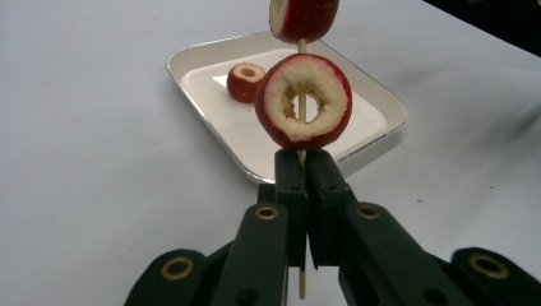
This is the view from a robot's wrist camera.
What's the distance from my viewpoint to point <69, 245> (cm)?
13.1 cm.

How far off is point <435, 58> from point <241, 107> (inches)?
10.4 in.

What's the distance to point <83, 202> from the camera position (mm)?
146 mm.

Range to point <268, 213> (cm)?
7.3 cm.

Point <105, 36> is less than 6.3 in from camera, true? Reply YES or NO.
NO.

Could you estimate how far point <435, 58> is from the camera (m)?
0.332 m.

